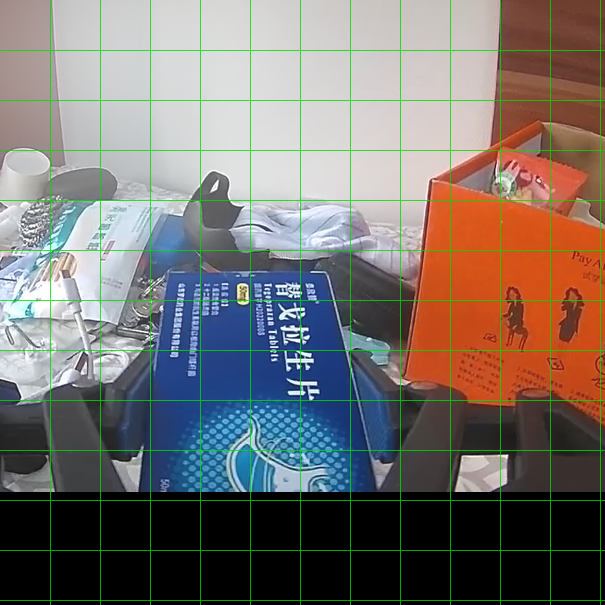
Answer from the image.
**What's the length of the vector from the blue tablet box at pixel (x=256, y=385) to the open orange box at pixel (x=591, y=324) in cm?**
About 15.0 cm

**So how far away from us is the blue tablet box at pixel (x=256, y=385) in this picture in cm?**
About 10.6 cm

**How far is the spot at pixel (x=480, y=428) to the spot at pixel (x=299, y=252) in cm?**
About 23.2 cm

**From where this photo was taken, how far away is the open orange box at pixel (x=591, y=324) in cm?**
About 18.2 cm

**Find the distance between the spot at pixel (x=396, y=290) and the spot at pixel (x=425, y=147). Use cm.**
About 21.6 cm

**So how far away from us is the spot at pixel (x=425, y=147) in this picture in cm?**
About 44.1 cm

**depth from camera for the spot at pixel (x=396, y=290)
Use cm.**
About 26.5 cm

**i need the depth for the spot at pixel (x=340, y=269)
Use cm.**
About 27.6 cm

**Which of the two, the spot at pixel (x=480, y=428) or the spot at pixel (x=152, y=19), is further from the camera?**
The spot at pixel (x=152, y=19)

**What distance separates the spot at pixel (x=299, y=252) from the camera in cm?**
About 31.1 cm

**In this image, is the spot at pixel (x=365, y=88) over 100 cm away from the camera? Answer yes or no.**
No

